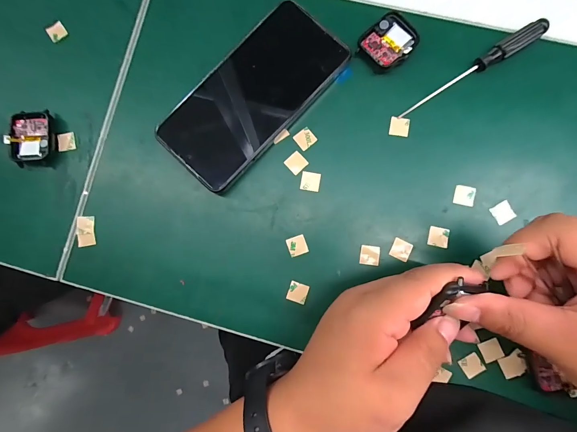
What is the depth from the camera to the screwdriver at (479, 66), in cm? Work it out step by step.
Opposite edges: (398, 115), (549, 21)
Real span across the line of sight ≈ 14.3 cm
Span in the image = √((549 − 398)² + (115 − 21)²) = 178 px
Focal length ≈ 310 px
Depth = focal length × real span / span in the image = 310 × 14.3 / 178 = 24.9 cm
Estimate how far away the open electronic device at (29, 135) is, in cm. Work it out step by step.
Opposite edges: (22, 111), (22, 167)
Real span across the line of sight ≈ 4.8 cm
Span in the image = 167 − 111 = 56 px
Depth = focal length × real span / span in the image = 310 × 4.8 / 56 = 26.6 cm
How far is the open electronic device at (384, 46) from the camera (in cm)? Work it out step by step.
Opposite edges: (367, 61), (409, 22)
Real span across the line of sight ≈ 4.8 cm
Span in the image = √((409 − 367)² + (61 − 22)²) = 57 px
Depth = focal length × real span / span in the image = 310 × 4.8 / 57 = 26.1 cm
